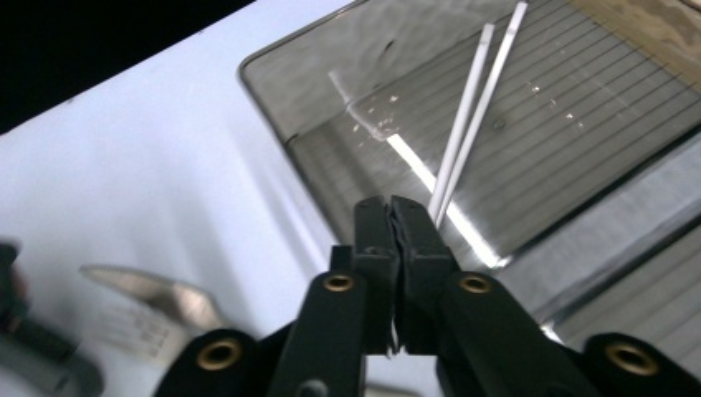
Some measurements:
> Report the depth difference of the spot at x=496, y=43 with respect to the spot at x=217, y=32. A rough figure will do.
-6cm
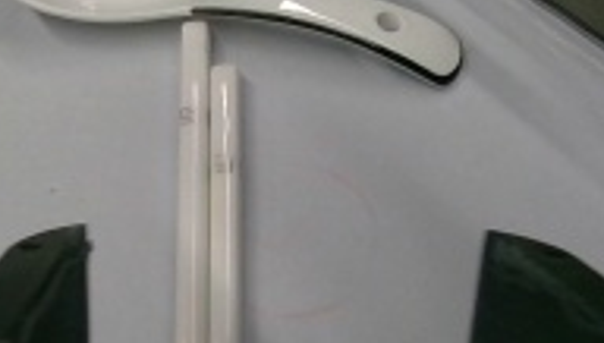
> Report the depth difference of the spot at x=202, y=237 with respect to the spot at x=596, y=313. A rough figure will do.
8cm
